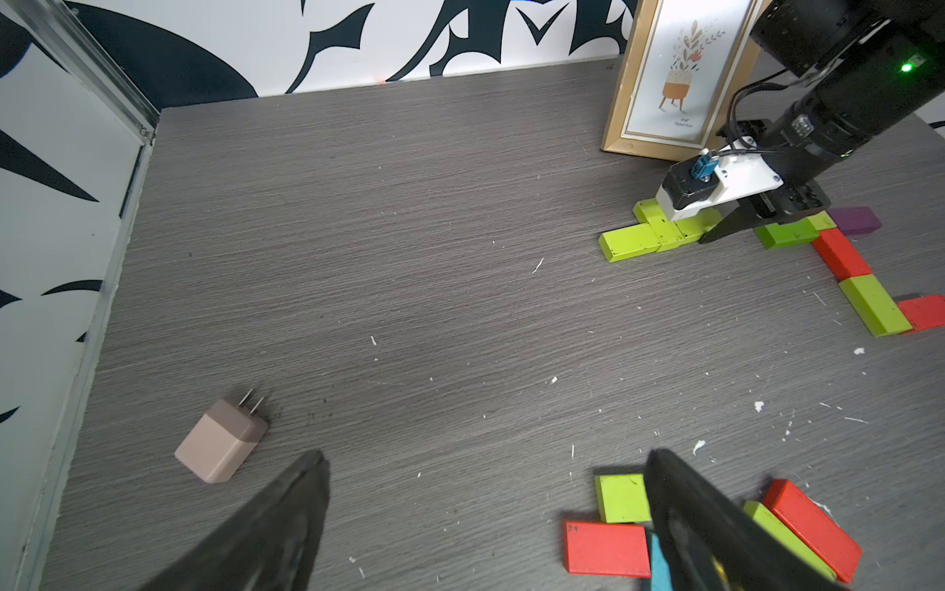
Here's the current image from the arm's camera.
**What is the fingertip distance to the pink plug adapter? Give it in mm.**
About 261 mm.

